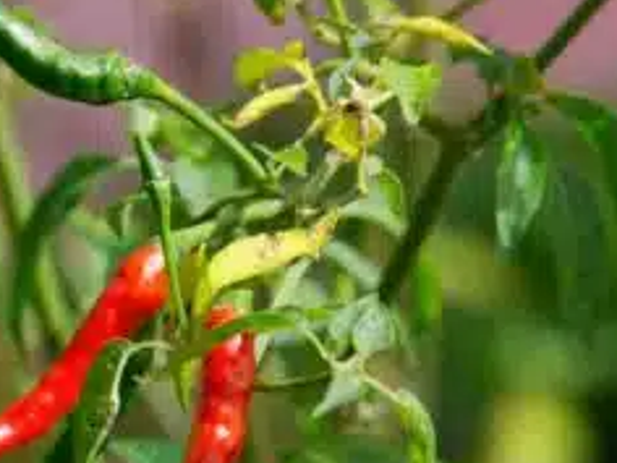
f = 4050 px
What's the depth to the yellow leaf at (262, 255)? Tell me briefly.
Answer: It's about 24.3 inches away.
